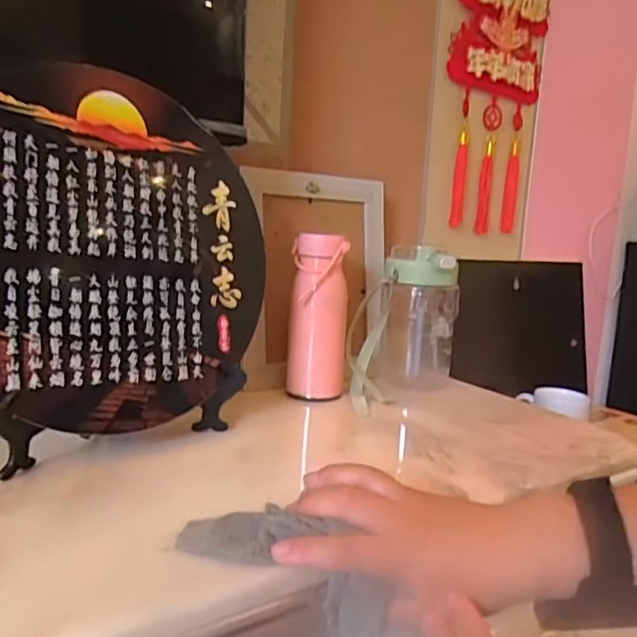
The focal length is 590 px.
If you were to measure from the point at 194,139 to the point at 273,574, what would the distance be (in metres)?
0.37

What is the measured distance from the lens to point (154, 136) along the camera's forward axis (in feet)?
1.65

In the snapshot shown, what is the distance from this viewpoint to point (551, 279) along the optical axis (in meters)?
1.02

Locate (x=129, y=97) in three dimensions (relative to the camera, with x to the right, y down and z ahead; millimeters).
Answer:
(-155, -181, 485)

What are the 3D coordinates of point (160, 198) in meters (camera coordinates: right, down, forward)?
(-0.134, -0.102, 0.502)

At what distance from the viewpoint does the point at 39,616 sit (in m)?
0.29

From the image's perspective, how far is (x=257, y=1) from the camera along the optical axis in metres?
0.67

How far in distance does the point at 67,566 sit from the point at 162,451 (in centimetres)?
16.6

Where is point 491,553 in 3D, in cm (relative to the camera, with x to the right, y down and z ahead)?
(9.7, 13.1, 33.1)

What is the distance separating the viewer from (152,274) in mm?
490

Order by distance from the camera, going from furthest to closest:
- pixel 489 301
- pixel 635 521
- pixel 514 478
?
pixel 489 301
pixel 514 478
pixel 635 521

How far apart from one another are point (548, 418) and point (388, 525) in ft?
1.20

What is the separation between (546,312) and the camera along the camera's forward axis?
41.47 inches

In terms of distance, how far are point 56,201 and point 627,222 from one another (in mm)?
1107

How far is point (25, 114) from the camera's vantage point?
43.0cm

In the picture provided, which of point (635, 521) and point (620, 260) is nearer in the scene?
point (635, 521)

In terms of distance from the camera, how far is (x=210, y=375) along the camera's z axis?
0.52m

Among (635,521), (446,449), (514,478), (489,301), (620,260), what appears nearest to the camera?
(635,521)

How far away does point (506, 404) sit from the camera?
2.267ft

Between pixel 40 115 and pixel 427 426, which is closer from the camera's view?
pixel 40 115

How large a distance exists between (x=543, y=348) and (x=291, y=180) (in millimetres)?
636

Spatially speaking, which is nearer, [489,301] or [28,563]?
[28,563]
